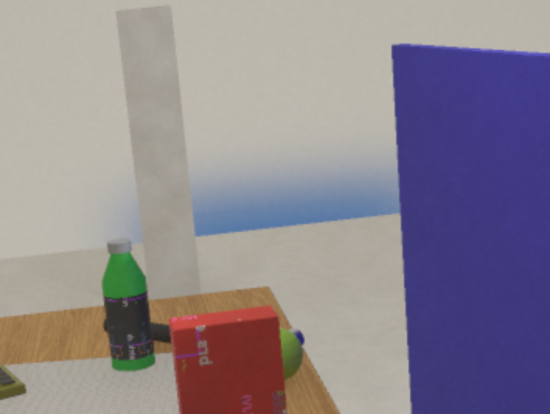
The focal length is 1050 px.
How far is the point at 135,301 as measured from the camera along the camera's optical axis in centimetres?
129.9

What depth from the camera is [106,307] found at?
4.293 ft

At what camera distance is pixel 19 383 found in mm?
1255

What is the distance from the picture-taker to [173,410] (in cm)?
116.7

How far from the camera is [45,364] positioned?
136.4 centimetres

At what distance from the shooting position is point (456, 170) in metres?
1.39

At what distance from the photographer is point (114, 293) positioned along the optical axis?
1.29 metres

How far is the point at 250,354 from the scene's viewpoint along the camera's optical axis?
87.6cm

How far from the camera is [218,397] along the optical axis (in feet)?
2.88

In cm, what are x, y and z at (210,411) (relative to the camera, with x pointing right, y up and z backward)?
(-5.4, -17.2, -87.8)
